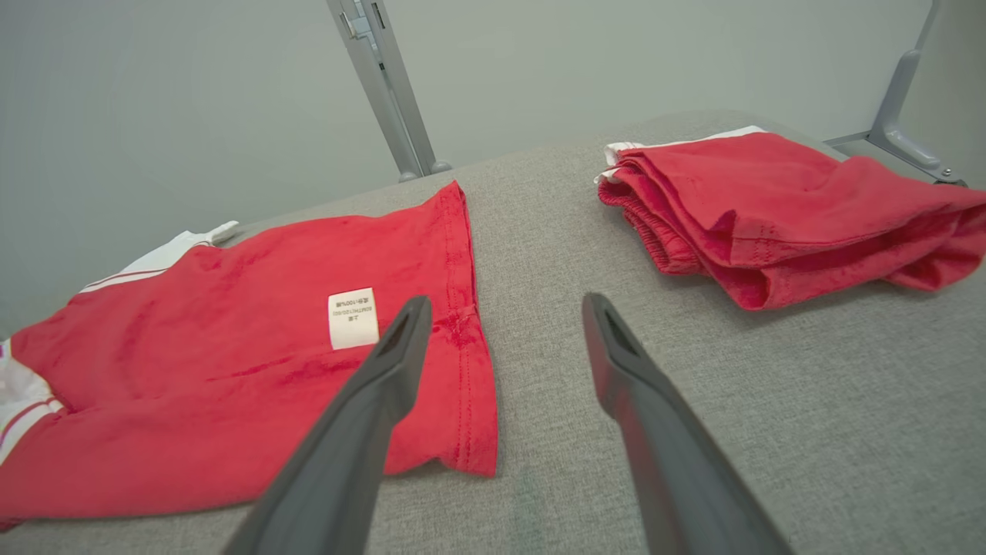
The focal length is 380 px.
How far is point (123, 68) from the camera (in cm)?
51.3
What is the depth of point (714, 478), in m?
0.06
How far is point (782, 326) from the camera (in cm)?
19.4
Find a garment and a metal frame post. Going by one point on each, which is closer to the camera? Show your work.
Garment: at (232, 346), depth ~ 24.5 cm
Metal frame post: at (386, 85), depth ~ 60.3 cm
Depths: 24.5 < 60.3
Answer: garment
